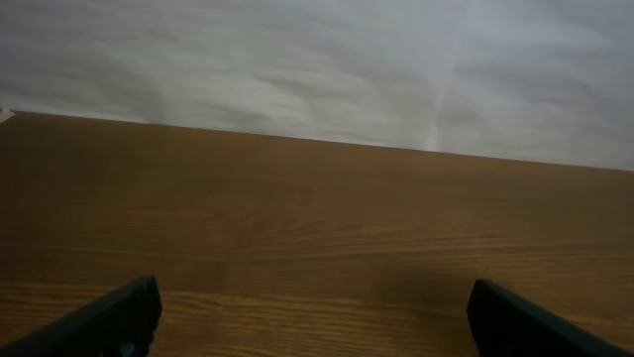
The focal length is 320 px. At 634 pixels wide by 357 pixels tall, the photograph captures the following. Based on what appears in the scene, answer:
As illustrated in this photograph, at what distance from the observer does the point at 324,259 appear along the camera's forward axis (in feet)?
1.166

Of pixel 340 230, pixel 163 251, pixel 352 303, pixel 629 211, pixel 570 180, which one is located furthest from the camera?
pixel 570 180

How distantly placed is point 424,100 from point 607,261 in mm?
361

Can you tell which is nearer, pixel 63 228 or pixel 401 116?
pixel 63 228

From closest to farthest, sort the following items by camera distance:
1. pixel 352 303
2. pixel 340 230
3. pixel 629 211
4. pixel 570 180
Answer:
pixel 352 303
pixel 340 230
pixel 629 211
pixel 570 180

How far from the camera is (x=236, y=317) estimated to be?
0.281 m

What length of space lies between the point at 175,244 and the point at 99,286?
7.8 cm

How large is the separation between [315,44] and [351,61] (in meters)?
0.070

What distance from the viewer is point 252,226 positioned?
38.9 cm

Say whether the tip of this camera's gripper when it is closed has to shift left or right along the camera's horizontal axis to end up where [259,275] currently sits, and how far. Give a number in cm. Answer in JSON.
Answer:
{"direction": "left", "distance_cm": 5.2}

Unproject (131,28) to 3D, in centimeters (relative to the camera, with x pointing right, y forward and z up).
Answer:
(-29.4, 52.4, 24.9)

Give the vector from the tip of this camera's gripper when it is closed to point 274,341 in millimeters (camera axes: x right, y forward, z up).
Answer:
(-29, 170, -100)

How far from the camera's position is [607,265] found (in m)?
0.398

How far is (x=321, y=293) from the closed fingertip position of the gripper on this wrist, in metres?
0.232

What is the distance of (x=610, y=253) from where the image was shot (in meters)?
0.419

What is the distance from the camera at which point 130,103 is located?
58.9 centimetres

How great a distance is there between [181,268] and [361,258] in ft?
0.628

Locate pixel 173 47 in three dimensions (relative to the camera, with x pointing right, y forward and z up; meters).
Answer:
(-0.230, 0.541, 0.224)

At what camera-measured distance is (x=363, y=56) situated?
0.561 m

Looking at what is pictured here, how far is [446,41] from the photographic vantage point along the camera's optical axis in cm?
55.0

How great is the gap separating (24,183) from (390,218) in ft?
1.575

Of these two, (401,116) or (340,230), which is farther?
(401,116)

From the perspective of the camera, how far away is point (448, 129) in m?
0.636

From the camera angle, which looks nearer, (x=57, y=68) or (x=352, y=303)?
(x=352, y=303)

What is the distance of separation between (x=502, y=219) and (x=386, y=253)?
0.697 ft

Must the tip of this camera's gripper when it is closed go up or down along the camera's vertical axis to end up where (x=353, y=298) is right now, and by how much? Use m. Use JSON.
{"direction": "down", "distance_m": 0.081}

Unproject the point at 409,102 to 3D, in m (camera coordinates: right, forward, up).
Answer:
(0.189, 0.607, 0.145)
